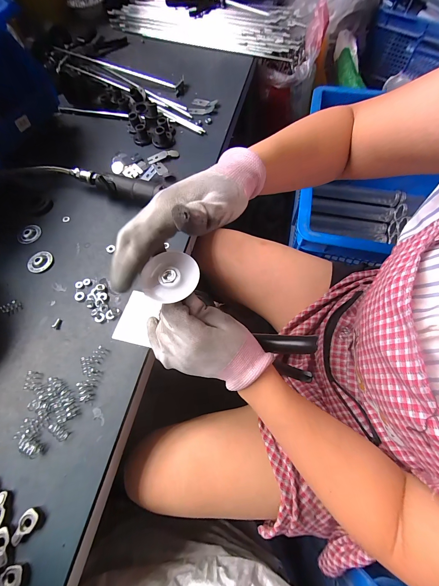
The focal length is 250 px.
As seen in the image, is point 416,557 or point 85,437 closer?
point 416,557

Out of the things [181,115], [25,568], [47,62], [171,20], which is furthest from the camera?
[171,20]

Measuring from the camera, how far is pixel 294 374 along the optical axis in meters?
0.343

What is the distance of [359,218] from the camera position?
991 mm

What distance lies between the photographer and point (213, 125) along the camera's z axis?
0.552 meters

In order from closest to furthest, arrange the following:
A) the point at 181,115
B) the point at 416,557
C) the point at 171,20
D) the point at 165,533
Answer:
the point at 416,557 < the point at 165,533 < the point at 181,115 < the point at 171,20

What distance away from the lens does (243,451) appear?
1.072 feet

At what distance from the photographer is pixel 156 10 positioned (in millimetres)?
817

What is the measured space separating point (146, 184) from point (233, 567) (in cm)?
57.1

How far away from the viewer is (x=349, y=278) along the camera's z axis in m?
0.440

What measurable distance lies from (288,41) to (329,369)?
0.852 meters

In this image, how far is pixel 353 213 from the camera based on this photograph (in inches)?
38.84

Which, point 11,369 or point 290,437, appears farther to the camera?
point 11,369

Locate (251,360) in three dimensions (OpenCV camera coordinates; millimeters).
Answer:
(32, 68, 253)

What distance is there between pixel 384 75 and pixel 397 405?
1386 millimetres

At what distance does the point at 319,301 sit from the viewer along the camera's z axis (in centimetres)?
43.1

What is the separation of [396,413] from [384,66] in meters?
1.389

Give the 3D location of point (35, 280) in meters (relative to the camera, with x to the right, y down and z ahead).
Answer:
(-0.289, -0.020, 0.392)

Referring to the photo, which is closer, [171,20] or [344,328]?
[344,328]

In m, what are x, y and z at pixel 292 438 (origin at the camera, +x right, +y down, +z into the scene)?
(0.075, 0.149, 0.256)

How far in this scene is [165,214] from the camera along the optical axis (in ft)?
0.649

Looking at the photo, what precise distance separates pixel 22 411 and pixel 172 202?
0.319m

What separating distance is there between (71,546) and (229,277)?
0.400 m
